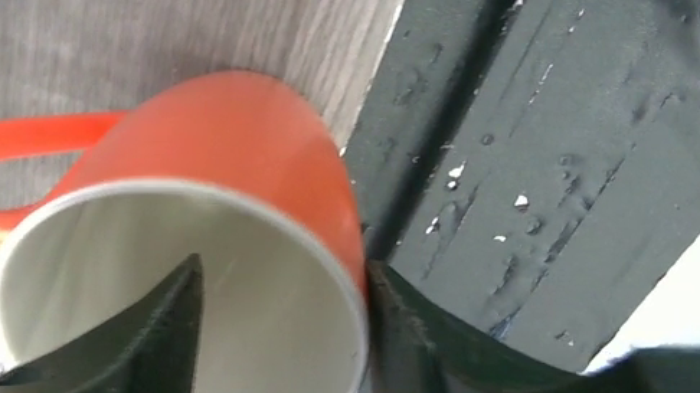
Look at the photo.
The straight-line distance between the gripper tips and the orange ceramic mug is 5 centimeters.
